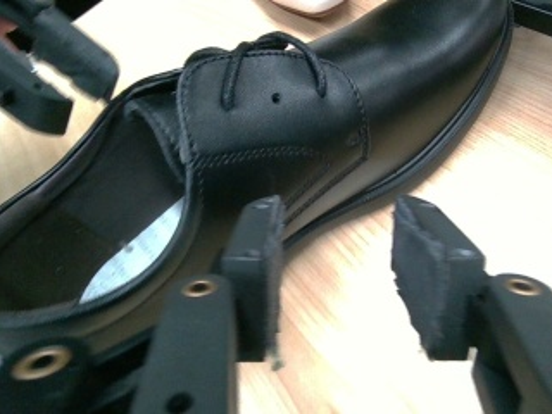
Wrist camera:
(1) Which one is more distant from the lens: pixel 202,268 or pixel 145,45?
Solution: pixel 145,45
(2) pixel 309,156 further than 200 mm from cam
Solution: no
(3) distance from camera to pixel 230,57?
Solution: 127 mm
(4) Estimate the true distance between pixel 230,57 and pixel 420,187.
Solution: 117 mm
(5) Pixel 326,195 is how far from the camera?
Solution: 155 mm
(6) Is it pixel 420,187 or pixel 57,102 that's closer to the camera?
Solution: pixel 57,102
